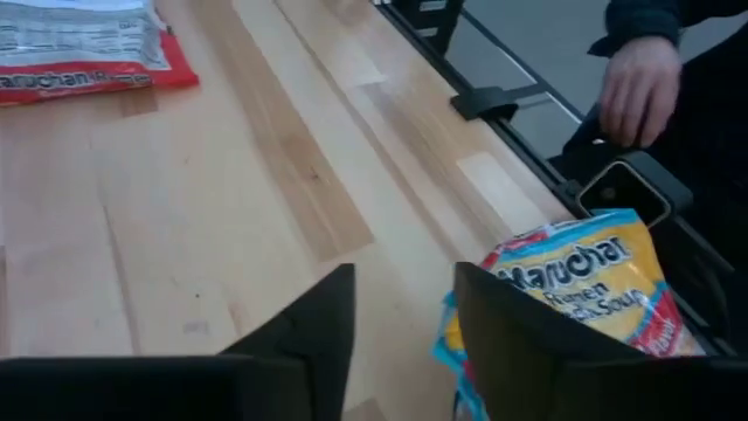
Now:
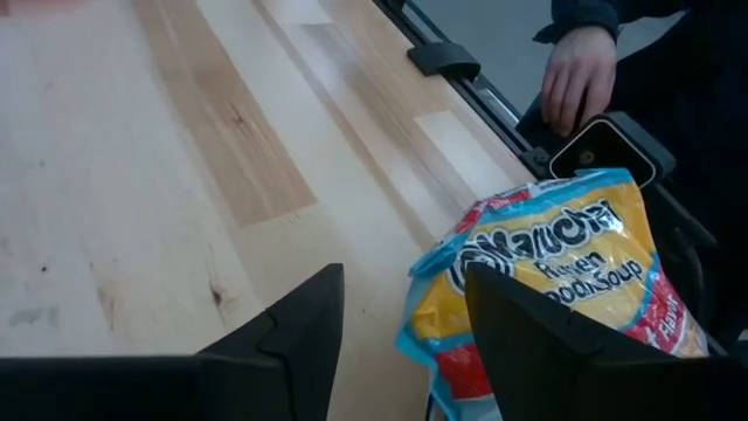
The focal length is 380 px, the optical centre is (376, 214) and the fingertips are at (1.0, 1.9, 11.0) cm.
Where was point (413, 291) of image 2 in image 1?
[447, 312]
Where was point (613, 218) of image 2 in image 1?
[619, 252]
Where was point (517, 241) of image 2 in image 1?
[532, 275]
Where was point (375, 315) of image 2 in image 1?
[420, 330]
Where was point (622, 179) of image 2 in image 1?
[629, 219]
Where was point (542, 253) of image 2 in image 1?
[554, 283]
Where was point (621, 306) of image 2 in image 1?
[617, 328]
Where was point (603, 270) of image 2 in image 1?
[607, 298]
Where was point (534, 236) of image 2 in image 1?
[547, 270]
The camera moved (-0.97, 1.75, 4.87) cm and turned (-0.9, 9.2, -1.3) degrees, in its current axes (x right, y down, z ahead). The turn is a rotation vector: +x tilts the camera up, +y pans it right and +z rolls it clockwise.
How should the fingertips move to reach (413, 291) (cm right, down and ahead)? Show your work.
Same point in image 1: (447, 312)
Lens distortion: small
Without the rotation = (447, 312) rotated by (0.9, -9.2, 1.3) degrees = (383, 305)
Disparity in x = 383 - 413 = -30 px
Pixels from centre = 383 - 376 = 7 px
Depth = (focal length * move right - pixels from centre * move ahead) / disparity = (380 * (-0.97) - 7 * 4.87) / (-30) = (-368.6 - 34.09) / (-30) = -402.69 / (-30) = 13.4 cm
Right of the camera = (x - centre x) * depth / focal length = (413 - 376) * 13.4 / 380 = 1.3 cm
Down from the camera = (y - centre y) * depth / focal length = (291 - 214) * 13.4 / 380 = 2.7 cm
From the fingertips = (right, down, depth) - fingertips = (1.3, 2.7, 13.4) - (1.0, 1.9, 11.0) = (0.3, 0.8, 2.4) cm
Between the fingers? no
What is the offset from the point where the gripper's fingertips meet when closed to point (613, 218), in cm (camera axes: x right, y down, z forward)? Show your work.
Same point in image 1: (619, 252)
Lens distortion: small
Without the rotation = (619, 252) rotated by (0.9, -9.2, 1.3) degrees = (539, 247)
Disparity in x = 539 - 613 = -74 px
Pixels from centre = 539 - 376 = 163 px
Depth = (focal length * move right - pixels from centre * move ahead) / disparity = (380 * (-0.97) - 163 * 4.87) / (-74) = (-368.6 - 793.81) / (-74) = -1162.41 / (-74) = 15.7 cm
Right of the camera = (x - centre x) * depth / focal length = (613 - 376) * 15.7 / 380 = 9.8 cm
Down from the camera = (y - centre y) * depth / focal length = (218 - 214) * 15.7 / 380 = 0.2 cm
From the fingertips = (right, down, depth) - fingertips = (9.8, 0.2, 15.7) - (1.0, 1.9, 11.0) = (8.8, -1.7, 4.7) cm
Between the fingers? no
